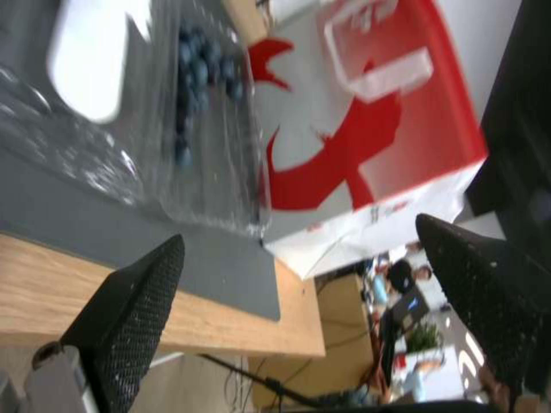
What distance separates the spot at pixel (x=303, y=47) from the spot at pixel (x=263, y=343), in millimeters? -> Approximately 332 mm
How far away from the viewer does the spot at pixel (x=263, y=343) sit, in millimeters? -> Approximately 328 mm
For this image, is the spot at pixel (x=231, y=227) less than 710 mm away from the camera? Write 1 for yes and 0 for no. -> 1
